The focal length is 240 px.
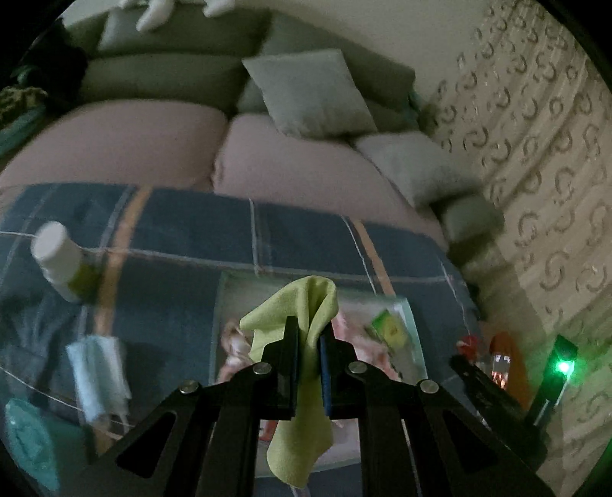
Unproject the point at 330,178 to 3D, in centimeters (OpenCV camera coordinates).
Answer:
(6.4, -21.1, 55.9)

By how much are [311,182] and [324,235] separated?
0.172 meters

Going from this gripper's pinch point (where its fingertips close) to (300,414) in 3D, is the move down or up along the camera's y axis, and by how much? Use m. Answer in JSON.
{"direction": "down", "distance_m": 0.037}

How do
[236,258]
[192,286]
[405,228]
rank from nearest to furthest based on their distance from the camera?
[192,286], [236,258], [405,228]

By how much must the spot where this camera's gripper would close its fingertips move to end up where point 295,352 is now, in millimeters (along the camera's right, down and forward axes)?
(-4, 1, -41)

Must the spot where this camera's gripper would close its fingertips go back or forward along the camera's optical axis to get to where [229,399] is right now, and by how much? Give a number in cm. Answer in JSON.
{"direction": "back", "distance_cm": 6.9}

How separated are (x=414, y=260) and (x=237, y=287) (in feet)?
1.254

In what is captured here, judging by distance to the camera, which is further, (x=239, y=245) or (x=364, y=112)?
(x=364, y=112)

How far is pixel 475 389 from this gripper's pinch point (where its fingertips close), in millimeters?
175

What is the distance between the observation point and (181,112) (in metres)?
0.539

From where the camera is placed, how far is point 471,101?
831 millimetres

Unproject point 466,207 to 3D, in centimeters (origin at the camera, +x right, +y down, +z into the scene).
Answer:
(56.5, -19.4, 66.6)

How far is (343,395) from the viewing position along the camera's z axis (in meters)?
0.069

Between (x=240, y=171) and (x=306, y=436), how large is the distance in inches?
19.41

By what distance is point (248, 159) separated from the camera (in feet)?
1.640

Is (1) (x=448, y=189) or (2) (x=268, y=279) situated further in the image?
(1) (x=448, y=189)

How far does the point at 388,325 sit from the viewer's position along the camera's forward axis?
317 millimetres

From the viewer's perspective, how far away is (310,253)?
377mm

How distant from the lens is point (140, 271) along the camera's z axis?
9.57 inches

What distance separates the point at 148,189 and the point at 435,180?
744 millimetres

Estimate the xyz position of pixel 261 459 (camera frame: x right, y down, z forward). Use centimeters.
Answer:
(-4.5, 20.2, 17.6)

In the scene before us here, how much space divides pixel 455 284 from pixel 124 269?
634mm

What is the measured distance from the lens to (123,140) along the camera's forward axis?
14.61 inches

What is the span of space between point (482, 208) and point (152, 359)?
990 mm

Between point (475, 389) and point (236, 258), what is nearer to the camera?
point (475, 389)

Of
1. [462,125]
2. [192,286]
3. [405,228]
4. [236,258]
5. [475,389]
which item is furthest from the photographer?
[462,125]

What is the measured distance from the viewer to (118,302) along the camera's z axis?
8.26 inches
